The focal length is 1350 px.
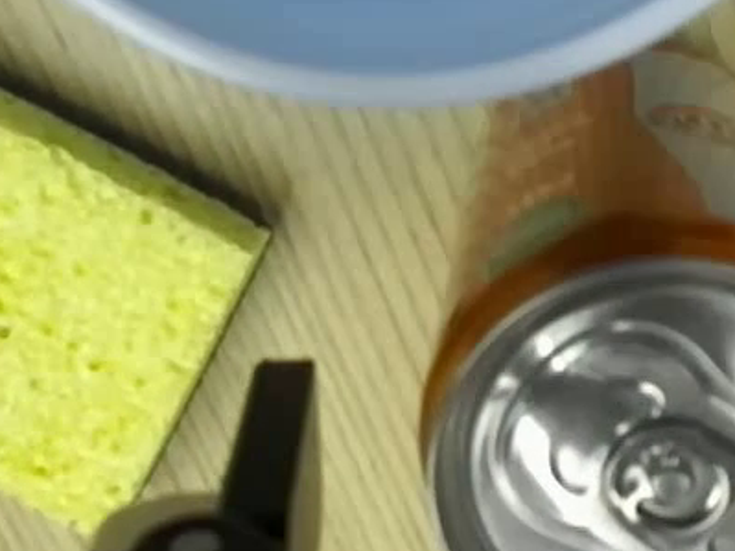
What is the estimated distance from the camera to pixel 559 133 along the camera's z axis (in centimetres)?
18.4

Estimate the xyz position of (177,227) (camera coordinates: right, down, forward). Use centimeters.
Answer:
(-3.3, -0.8, 23.7)

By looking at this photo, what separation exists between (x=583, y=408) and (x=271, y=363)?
0.115 ft

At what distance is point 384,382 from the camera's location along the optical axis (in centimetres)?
26.5

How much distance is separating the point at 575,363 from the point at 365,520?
140mm

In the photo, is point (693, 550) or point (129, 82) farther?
point (129, 82)

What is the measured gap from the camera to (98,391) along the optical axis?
0.819 ft

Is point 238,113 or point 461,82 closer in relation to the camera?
point 461,82

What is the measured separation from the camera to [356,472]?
0.896 feet

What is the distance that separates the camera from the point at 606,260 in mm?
143

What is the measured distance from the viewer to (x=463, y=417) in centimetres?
14.9

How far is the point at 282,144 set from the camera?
9.88 inches

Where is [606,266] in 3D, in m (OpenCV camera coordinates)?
(0.025, -0.001, 0.142)

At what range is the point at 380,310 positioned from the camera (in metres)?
0.260

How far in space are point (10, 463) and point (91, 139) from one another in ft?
0.210

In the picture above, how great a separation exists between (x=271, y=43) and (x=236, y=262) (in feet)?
0.390

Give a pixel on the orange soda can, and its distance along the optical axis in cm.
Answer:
[671,454], 14.3 cm

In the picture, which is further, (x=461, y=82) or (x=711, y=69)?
(x=711, y=69)
